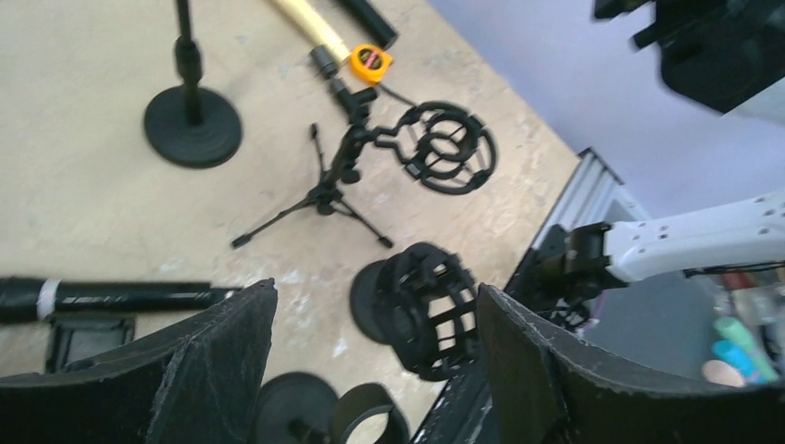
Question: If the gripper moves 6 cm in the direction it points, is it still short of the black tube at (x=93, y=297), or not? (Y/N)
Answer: Y

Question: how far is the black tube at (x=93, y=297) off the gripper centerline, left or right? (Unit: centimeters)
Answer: Left 27.9 cm

